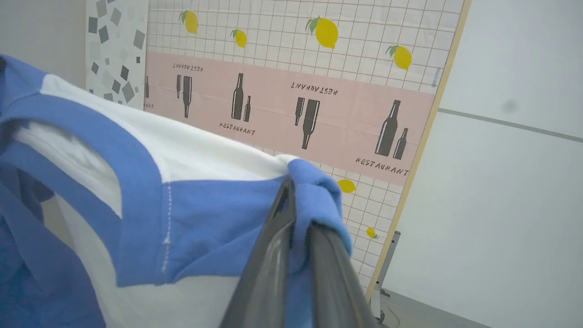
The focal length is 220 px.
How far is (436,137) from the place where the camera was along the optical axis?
838 millimetres

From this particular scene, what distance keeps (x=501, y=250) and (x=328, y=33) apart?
1.023 metres

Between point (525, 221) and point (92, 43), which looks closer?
point (525, 221)

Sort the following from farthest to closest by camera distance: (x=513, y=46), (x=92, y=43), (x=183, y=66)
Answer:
(x=92, y=43) → (x=183, y=66) → (x=513, y=46)

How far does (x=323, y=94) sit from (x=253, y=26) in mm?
373

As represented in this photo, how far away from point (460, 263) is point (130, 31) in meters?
1.788

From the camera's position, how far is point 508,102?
74.9cm

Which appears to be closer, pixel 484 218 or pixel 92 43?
pixel 484 218

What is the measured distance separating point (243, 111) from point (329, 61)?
0.377 m

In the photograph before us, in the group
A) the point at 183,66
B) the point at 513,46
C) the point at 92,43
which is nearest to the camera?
the point at 513,46

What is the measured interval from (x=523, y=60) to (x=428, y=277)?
88.0 cm

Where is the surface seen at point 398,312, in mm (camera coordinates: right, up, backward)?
(481, -667, -986)

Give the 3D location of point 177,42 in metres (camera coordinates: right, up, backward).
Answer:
(-0.493, 0.531, -0.954)

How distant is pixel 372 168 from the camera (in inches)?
30.07

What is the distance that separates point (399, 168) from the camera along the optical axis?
73.4 centimetres

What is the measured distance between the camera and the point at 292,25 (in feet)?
2.548

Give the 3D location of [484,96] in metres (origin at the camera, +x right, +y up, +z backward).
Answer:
(0.687, 0.241, -0.771)

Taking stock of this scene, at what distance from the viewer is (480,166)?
80.2 centimetres

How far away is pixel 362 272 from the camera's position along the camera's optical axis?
2.793ft

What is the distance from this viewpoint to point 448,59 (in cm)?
64.2

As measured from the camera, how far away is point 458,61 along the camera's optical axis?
780mm

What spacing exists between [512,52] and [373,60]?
49.0 centimetres
